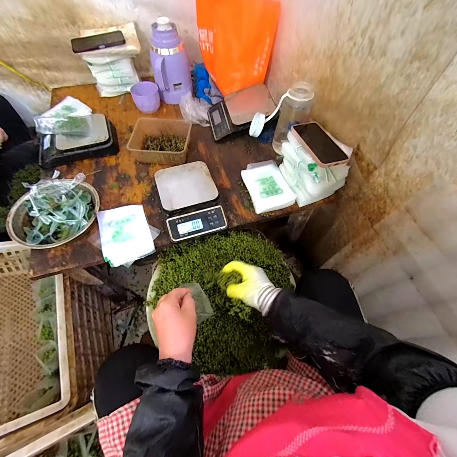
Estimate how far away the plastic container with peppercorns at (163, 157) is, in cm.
70.0
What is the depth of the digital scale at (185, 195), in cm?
60.1
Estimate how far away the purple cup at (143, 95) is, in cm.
81.1
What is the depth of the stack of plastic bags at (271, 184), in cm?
64.8
